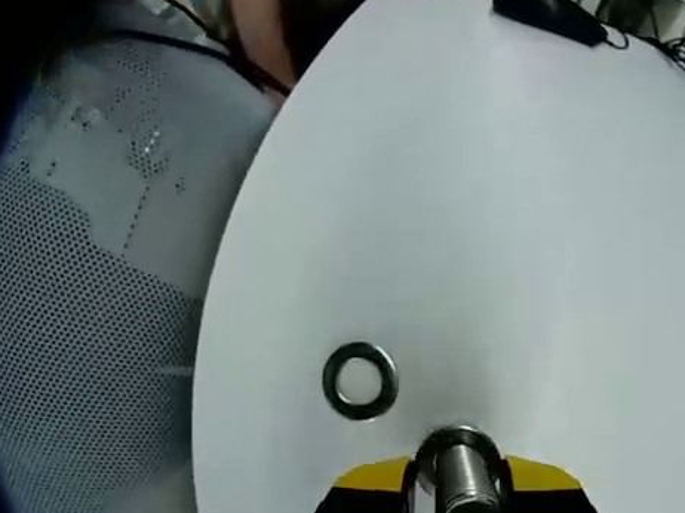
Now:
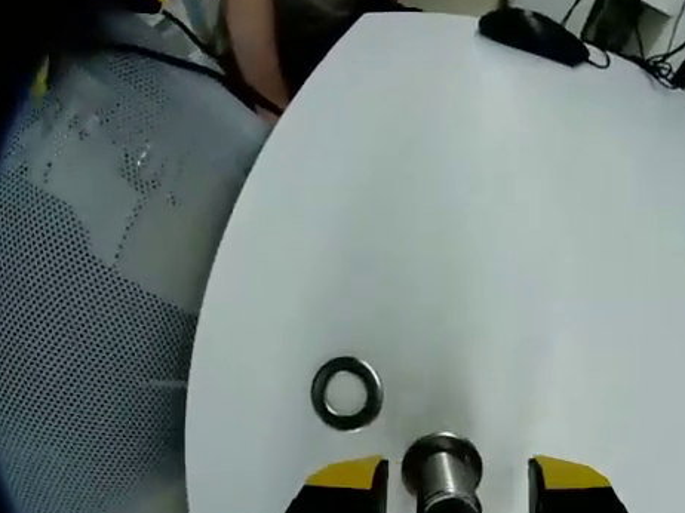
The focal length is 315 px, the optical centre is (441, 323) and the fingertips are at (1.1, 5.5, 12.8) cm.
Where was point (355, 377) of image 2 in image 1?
[370, 364]
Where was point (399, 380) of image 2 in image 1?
[412, 367]
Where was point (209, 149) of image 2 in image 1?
[215, 130]
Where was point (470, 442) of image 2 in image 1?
[487, 436]
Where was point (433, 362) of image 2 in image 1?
[446, 349]
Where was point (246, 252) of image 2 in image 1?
[253, 235]
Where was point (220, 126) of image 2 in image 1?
[226, 107]
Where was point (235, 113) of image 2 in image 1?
[241, 93]
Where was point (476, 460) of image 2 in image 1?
[493, 453]
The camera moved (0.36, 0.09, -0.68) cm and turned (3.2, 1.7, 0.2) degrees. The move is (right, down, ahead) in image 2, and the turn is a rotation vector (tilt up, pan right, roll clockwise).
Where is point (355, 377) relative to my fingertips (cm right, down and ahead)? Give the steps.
Match in image 1: (370, 364)
Lens distortion: small
With the camera's turn undone = (370, 364) rotated by (-3.2, -1.7, -0.2) degrees = (360, 383)
Parallax in y = 383 - 377 = 6 px, too small to triangulate
Estimated depth ≈ 14.9 cm
Right of the camera ≈ -4.2 cm
Down from the camera ≈ 2.7 cm
Offset = (right, down, depth) - fingertips = (-4.2, 2.7, 14.9) - (1.1, 5.5, 12.8) = (-5.3, -2.8, 2.1) cm
Would the fingertips close on that exact spot? no
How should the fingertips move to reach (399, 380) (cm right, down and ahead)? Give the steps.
Match in image 1: (412, 367)
Lens distortion: small
With the camera's turn undone = (412, 367) rotated by (-3.2, -1.7, -0.2) degrees = (402, 385)
Parallax in y = 385 - 380 = 5 px, too small to triangulate
Estimated depth ≈ 15.1 cm
Right of the camera = (x - centre x) × depth / focal length = (399 - 441) × 15.1 / 315 = -2.0 cm
Down from the camera = (y - centre y) × depth / focal length = (380 - 323) × 15.1 / 315 = 2.7 cm
Offset = (right, down, depth) - fingertips = (-2.0, 2.7, 15.1) - (1.1, 5.5, 12.8) = (-3.1, -2.8, 2.3) cm
Would the fingertips close on that exact spot? no
